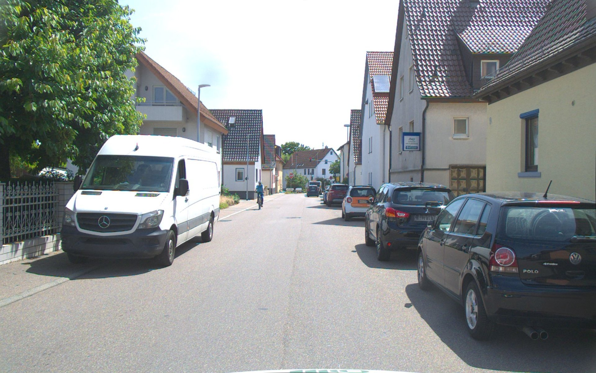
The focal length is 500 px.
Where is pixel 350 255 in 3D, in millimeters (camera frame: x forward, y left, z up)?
(11213, -1058, -1529)

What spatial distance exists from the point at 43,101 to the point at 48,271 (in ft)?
9.55

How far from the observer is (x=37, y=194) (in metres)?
10.7

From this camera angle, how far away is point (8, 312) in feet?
20.7

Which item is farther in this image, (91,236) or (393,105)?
(393,105)

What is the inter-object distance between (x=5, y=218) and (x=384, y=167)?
28848 mm

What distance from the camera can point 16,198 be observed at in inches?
393

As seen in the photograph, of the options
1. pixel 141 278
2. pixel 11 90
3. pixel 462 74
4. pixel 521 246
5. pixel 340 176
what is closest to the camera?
pixel 521 246

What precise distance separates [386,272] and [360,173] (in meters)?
43.7

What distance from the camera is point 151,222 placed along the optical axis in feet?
30.6

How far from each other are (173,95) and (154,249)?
1039 inches

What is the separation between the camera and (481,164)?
21211 mm

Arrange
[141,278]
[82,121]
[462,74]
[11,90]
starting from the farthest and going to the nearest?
1. [462,74]
2. [82,121]
3. [141,278]
4. [11,90]

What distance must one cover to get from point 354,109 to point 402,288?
164ft

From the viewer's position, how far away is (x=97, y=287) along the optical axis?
7.79 metres

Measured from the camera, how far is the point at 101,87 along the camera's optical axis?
395 inches

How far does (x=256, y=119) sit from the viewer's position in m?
56.7

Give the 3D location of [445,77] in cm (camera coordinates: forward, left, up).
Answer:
(2218, -633, 446)

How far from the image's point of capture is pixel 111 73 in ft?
40.4

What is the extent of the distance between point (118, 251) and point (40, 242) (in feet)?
9.51

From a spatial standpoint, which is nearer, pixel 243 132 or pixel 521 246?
pixel 521 246

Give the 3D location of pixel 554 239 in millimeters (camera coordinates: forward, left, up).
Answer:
(4818, -2422, -509)

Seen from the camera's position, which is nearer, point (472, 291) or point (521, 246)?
point (521, 246)
